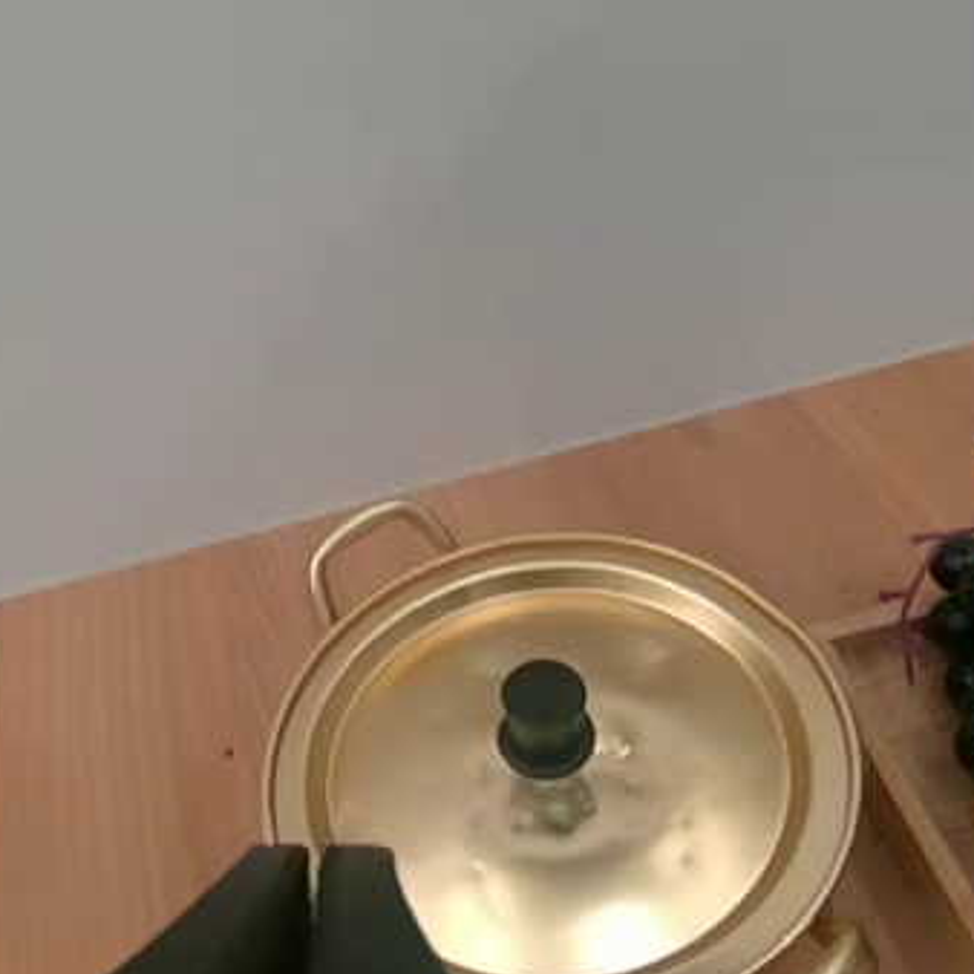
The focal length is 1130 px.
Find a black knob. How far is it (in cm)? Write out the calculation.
Location: (548, 733)
Edge pixels: (546, 661), (546, 779)
Span in pixels = 779 - 661 = 118 px
Real span ≈ 3.4 cm
Depth = focal length × real span / span in pixels = 1130 × 3.4 / 118 = 32.6 cm
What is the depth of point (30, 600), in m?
0.504
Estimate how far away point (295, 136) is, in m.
0.381
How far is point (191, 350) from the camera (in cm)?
43.5
